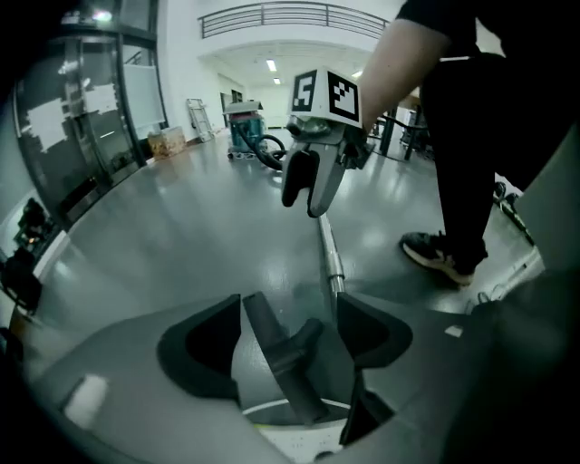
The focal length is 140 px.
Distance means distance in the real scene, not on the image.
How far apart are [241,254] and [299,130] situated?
33.6cm

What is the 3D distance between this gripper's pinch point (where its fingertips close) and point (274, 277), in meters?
0.234

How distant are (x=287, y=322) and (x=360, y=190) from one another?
0.681 m

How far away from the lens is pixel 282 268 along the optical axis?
0.349 meters

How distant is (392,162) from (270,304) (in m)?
1.722

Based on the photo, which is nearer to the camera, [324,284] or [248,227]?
[324,284]

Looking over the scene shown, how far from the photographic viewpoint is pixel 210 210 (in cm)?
53.5

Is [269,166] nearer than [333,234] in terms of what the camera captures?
No

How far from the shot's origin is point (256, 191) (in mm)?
642

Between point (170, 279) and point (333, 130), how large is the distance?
19.72 inches

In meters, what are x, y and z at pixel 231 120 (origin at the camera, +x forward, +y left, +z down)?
(0.885, 0.468, -0.895)

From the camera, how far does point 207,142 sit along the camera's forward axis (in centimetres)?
233.0

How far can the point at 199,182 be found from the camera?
0.758 meters

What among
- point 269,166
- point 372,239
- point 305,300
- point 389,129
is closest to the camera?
point 305,300

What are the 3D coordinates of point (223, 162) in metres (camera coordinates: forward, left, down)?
(1.047, 0.569, -0.583)

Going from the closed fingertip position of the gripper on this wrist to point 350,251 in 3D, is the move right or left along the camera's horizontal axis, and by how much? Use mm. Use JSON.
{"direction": "right", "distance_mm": 174}

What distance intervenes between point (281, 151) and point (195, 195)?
65.2cm

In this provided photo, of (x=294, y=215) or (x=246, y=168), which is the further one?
(x=246, y=168)

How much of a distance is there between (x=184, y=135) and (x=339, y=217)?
341.9cm

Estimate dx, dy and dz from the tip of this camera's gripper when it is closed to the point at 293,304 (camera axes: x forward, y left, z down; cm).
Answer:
(17.3, -0.1, 11.3)

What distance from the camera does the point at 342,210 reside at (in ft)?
1.736

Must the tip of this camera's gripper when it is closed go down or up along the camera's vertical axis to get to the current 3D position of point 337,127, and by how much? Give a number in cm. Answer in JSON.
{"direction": "up", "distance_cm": 18.9}

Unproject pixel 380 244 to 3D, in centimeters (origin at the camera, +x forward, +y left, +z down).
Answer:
(40.3, -30.1, 4.7)

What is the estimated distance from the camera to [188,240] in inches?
16.19

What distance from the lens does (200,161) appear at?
3.839ft

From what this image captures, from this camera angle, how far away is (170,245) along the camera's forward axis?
392 millimetres

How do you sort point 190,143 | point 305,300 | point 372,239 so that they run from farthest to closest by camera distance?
point 190,143, point 372,239, point 305,300
